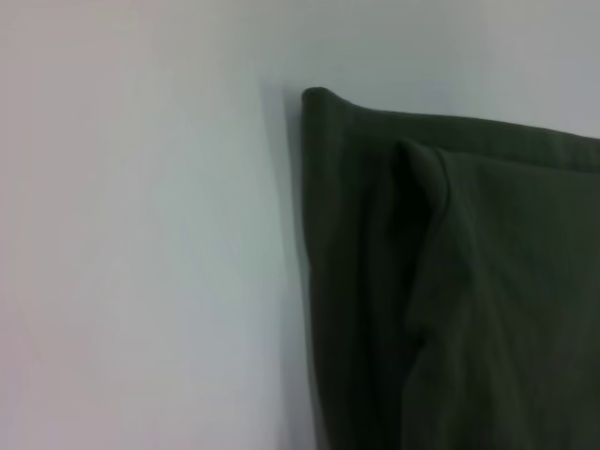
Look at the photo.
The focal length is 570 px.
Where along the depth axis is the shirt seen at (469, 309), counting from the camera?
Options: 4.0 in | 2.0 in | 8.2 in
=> 8.2 in
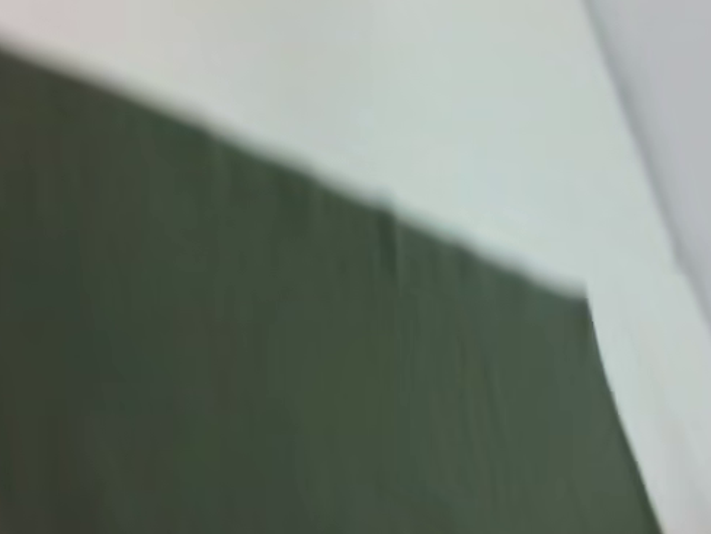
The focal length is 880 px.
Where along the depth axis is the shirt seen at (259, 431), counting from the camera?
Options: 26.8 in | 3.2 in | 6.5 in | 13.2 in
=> 13.2 in
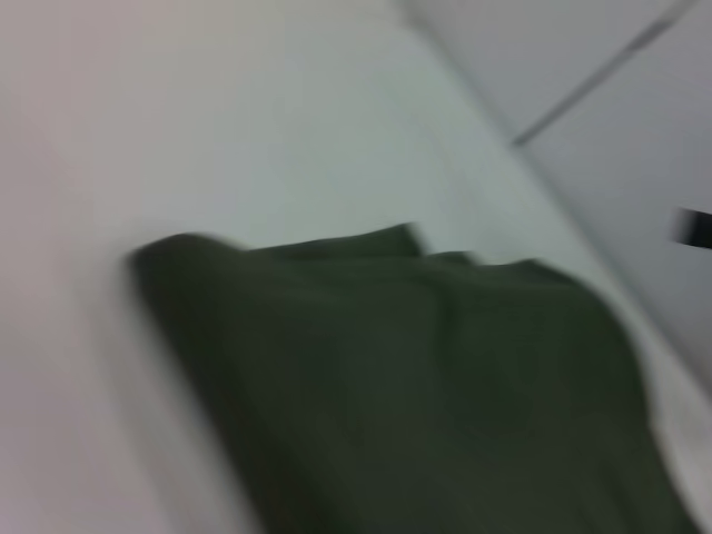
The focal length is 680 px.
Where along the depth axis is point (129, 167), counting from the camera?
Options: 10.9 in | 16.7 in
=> 10.9 in
